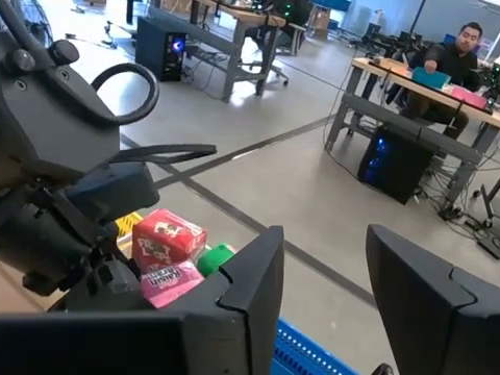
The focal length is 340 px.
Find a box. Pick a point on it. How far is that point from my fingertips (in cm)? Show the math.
Where the fingertips would meet: at (333, 242), depth ≈ 10.9 cm
Box: at (169, 239), depth ≈ 37.2 cm
Ahead = object depth − fingertip depth = 37.2 − 10.9 = 26.3 cm
Right of the fingertips ≈ -15.5 cm
Down from the fingertips ≈ 4.1 cm
Distance = √(ahead² + right² + down²) = √(26.3² + (-15.5)² + 4.1²) = 30.8 cm
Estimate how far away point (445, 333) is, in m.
0.060
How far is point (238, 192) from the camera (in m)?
2.205
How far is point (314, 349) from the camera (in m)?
0.392
